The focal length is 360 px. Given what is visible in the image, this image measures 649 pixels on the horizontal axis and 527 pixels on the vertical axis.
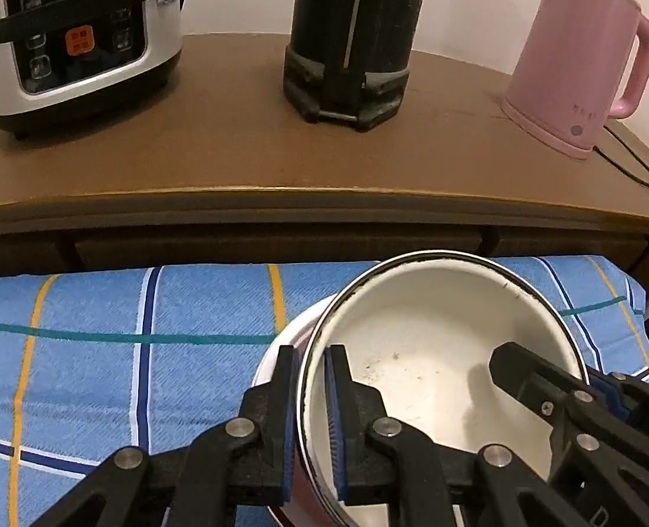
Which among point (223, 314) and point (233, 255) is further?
point (233, 255)

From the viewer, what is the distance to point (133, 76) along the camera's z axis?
227 millimetres

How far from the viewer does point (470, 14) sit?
469 millimetres

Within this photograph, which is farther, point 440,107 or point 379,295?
point 440,107

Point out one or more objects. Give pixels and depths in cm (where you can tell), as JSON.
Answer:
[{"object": "white enamel bowl", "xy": [421, 358], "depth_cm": 14.5}, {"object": "pink kettle", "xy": [585, 53]}, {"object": "blue checked cloth", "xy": [97, 376], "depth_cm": 16.2}, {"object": "rice cooker", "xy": [68, 12], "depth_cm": 15.3}, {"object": "brown cabinet", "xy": [244, 141], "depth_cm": 24.7}]

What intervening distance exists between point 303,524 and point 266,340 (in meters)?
0.115

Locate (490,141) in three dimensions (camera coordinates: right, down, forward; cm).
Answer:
(16.6, -12.0, 31.9)

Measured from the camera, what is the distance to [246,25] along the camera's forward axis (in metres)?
0.452

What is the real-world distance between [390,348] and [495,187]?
0.188 meters

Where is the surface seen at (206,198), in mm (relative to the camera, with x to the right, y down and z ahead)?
(-71, -39, 210)

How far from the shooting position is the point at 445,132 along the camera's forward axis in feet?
1.015

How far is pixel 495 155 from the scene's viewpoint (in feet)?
0.989

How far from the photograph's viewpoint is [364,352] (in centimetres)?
14.0

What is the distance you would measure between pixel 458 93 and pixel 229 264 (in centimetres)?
35.1

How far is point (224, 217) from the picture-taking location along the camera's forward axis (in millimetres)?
223

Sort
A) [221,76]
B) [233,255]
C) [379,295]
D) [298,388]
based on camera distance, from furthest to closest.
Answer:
1. [221,76]
2. [233,255]
3. [379,295]
4. [298,388]

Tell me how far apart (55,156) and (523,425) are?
1.110ft

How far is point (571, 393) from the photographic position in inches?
3.55
